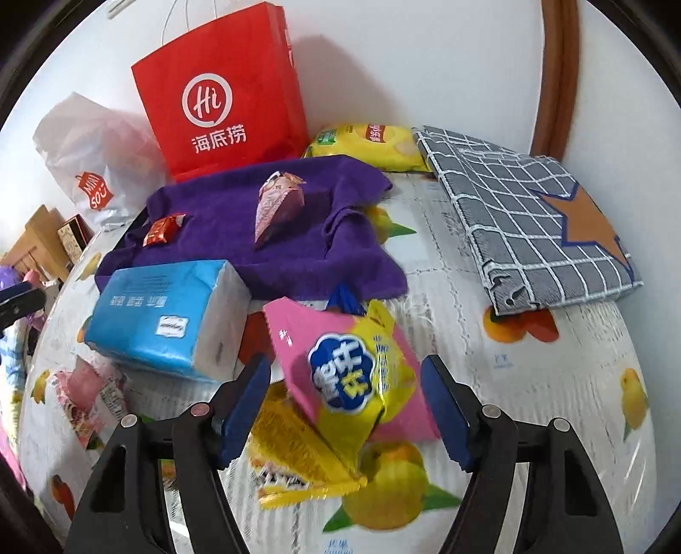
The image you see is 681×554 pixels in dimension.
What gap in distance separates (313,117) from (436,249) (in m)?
0.33

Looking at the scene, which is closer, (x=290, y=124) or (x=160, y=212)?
(x=290, y=124)

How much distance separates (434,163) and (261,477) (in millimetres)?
340

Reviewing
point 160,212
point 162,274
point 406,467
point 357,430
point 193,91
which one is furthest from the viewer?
point 160,212

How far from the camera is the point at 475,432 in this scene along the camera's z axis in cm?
6.4

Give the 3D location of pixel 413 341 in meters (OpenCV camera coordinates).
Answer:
(0.051, 0.039, 0.192)

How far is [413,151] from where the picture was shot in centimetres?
33.3

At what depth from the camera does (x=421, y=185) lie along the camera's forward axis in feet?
1.06

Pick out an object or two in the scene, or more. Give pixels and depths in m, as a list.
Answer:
- blue tissue pack (166, 315): 0.151 m
- towel (264, 252): 0.259 m
- red packet (164, 230): 0.285 m
- red paper bag (221, 94): 0.246 m
- yellow chip bag (370, 145): 0.337 m
- grey checked folded fabric box (536, 213): 0.253 m

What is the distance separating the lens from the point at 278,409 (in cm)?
12.4

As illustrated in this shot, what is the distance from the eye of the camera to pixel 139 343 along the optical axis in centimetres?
14.2

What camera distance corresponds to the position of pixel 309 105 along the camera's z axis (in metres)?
0.37

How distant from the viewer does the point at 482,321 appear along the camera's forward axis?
0.629 ft

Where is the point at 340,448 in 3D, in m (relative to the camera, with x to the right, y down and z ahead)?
(-0.003, 0.082, 0.119)

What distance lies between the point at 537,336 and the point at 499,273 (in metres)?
0.07

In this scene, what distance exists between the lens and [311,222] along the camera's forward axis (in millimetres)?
279

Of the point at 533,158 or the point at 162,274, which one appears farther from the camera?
the point at 533,158

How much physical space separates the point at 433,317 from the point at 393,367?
0.306 feet
